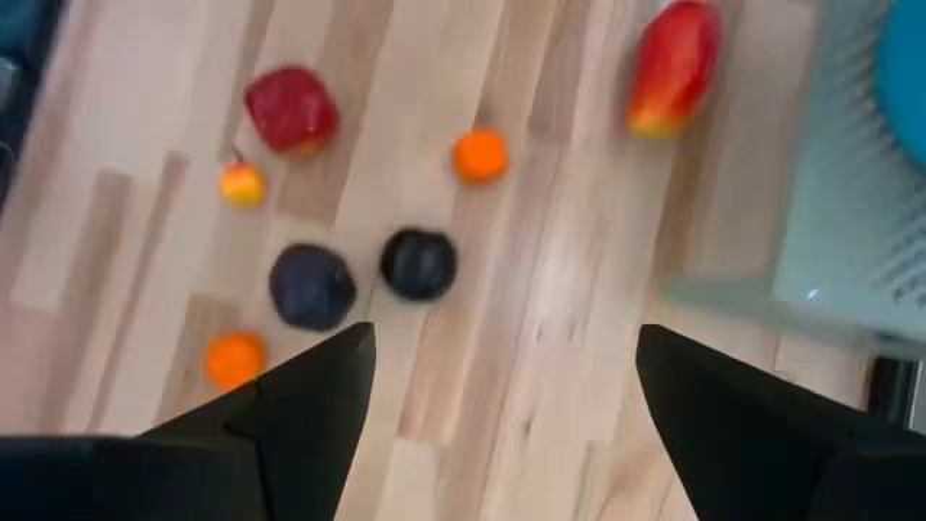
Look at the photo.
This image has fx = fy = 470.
The left/right displacement of the dark balls at (420,264) relative to the tool tip is 0.04 m to the left.
